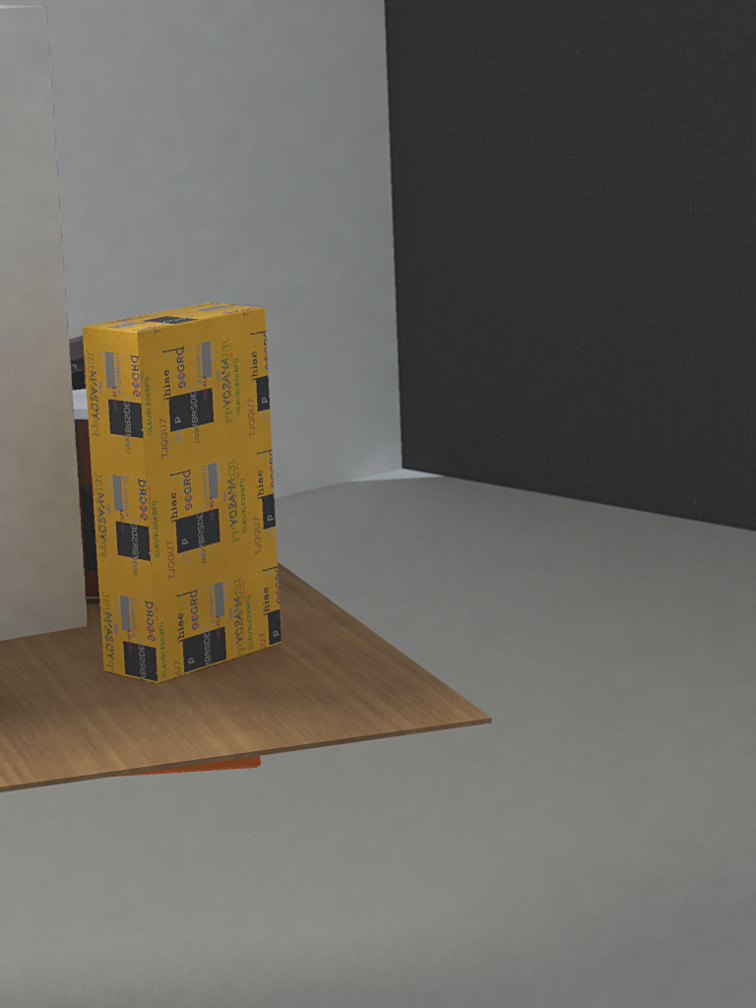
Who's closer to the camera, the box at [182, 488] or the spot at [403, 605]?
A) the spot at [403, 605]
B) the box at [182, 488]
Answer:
B) the box at [182, 488]
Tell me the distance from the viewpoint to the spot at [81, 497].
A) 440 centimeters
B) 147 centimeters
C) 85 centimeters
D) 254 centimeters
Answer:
B) 147 centimeters
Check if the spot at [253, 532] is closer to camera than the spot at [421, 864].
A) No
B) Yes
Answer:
B) Yes
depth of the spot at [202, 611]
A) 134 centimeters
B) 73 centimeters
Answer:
A) 134 centimeters
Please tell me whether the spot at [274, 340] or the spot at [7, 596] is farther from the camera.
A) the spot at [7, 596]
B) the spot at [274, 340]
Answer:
B) the spot at [274, 340]
